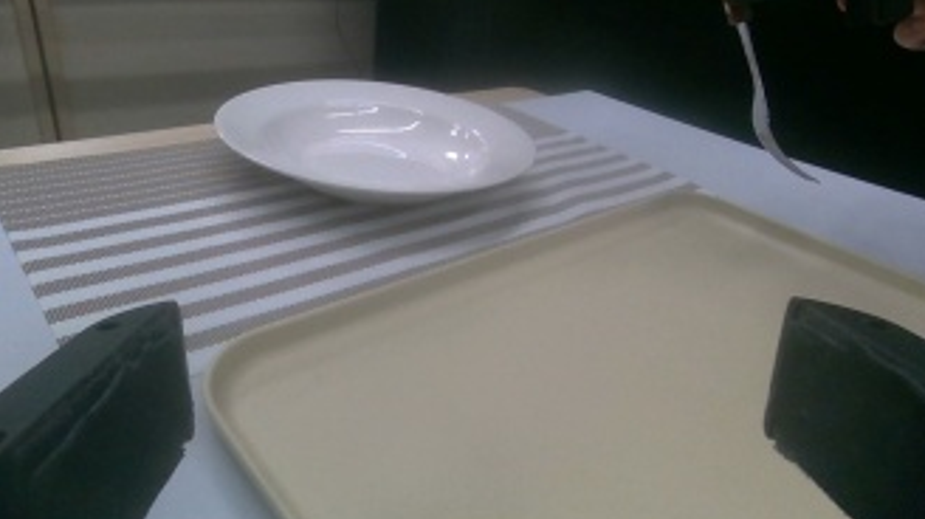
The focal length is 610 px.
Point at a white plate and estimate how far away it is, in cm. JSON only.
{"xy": [382, 142], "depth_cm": 46.6}
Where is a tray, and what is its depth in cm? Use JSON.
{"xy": [492, 427], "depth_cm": 23.2}
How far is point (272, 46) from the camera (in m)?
1.63
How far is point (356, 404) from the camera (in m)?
0.23
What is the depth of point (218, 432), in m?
0.21
